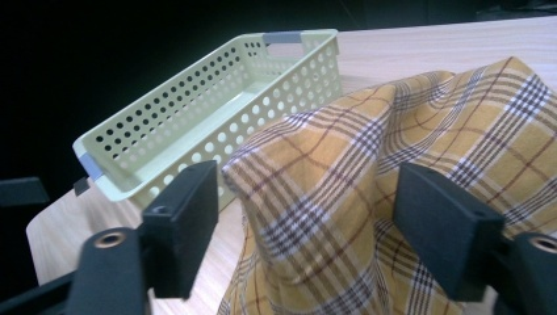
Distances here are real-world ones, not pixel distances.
**Question:** what is distance between the point at [417, 285] and the point at [290, 184]
**Answer:** 3.7 inches

**Question:** What's the distance between the point at [62, 148] and the point at [294, 215]?
**Answer:** 40.4 inches

**Question:** Is the point at [246, 108] nearer the camera than the point at [417, 285] is? Answer yes or no.
**Answer:** No

**Question:** Say the depth of the point at [541, 88].
**Answer:** 4.7 inches

**Question:** What's the camera's distance to the point at [436, 143]?
**Answer:** 5.4 inches

